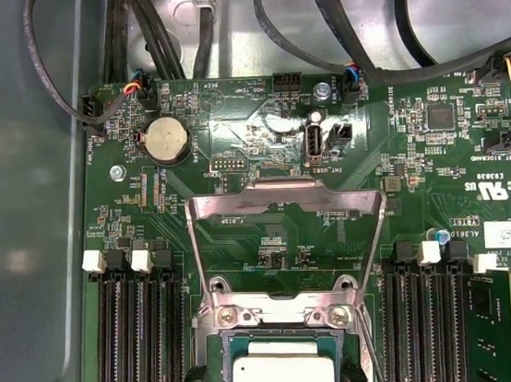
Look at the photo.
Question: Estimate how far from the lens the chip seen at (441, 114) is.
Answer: Maybe 16.0 cm.

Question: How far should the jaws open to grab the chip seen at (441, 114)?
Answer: I'd estimate 1.1 cm.

